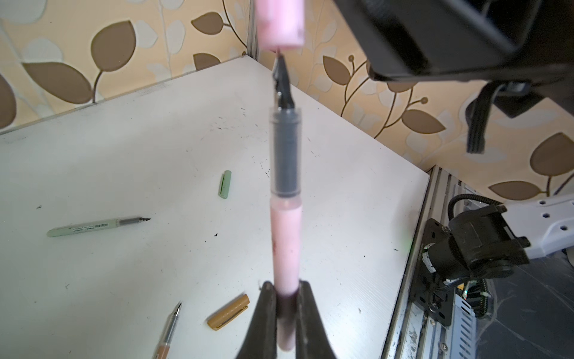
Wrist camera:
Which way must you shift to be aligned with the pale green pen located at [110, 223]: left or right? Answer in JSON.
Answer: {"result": "left"}
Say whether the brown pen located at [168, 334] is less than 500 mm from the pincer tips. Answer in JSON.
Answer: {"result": true}
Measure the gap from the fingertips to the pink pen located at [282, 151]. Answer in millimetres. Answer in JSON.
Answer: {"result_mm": 65}
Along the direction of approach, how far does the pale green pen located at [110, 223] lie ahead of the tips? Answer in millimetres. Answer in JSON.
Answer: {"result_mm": 179}
